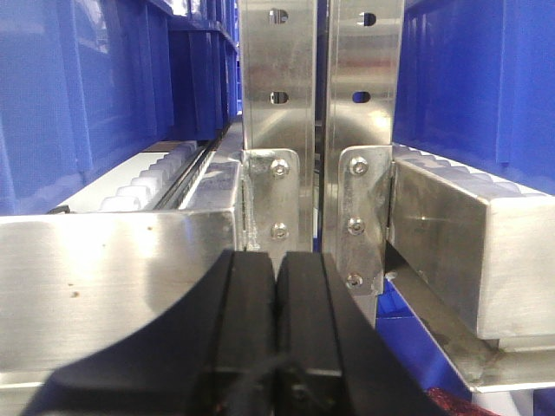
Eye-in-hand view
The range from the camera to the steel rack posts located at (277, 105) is 278 millimetres.
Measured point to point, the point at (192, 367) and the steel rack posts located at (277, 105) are 230 millimetres apart.
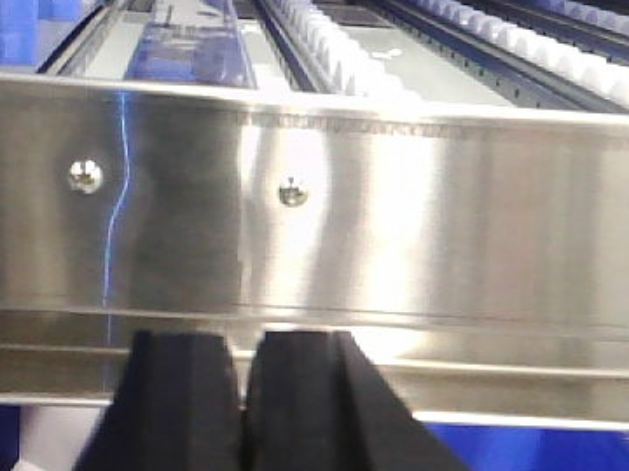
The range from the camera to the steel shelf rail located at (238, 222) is 243 millimetres.
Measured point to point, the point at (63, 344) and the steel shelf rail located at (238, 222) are 63 millimetres apart.
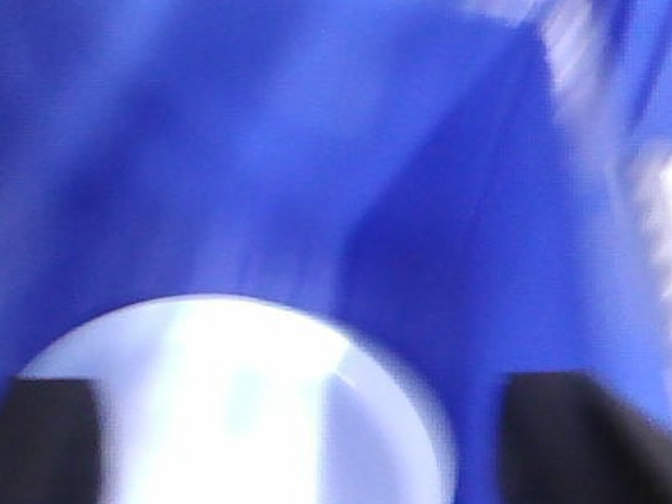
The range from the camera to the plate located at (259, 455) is 382 millimetres.
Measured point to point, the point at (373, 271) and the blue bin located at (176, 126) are 142 millimetres apart.
